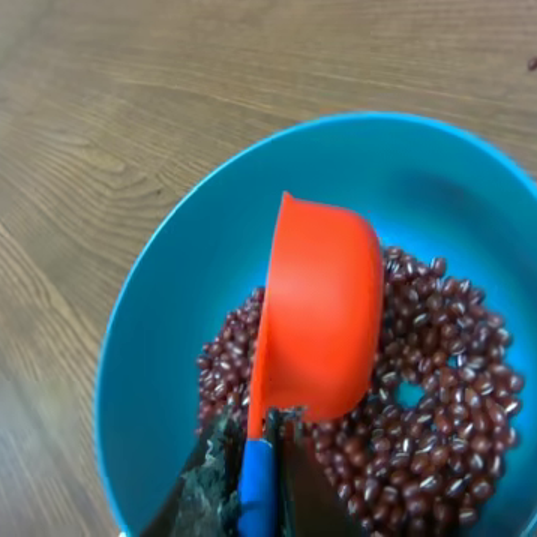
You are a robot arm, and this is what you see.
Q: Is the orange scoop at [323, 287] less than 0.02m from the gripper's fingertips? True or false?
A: False.
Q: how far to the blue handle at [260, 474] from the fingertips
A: I estimate 1.0in.
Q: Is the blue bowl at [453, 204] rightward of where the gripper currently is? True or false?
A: True.
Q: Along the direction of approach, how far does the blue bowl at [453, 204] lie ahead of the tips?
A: Looks like 4.1in.
